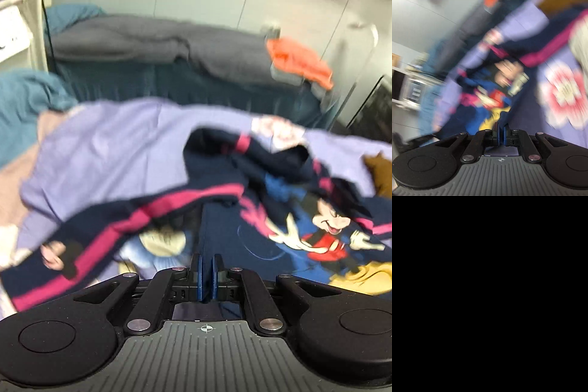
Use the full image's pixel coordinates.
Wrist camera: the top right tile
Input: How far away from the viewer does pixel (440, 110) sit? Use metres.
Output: 0.698 m
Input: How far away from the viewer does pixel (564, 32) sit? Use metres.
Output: 0.216 m
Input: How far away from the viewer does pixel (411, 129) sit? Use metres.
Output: 1.172 m
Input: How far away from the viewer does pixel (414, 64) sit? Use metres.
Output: 1.766 m
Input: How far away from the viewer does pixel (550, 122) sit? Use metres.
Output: 0.210 m
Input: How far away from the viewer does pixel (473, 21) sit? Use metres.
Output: 0.750 m
